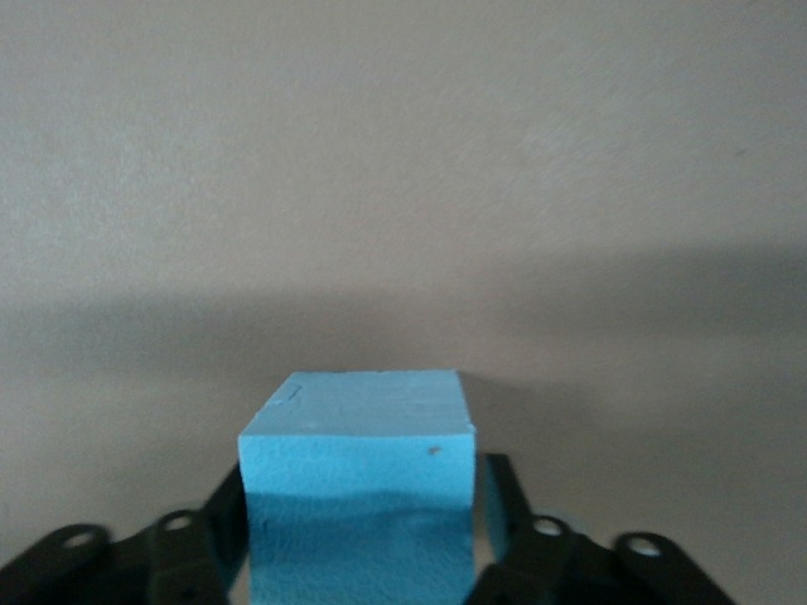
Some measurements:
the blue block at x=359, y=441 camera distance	123 millimetres
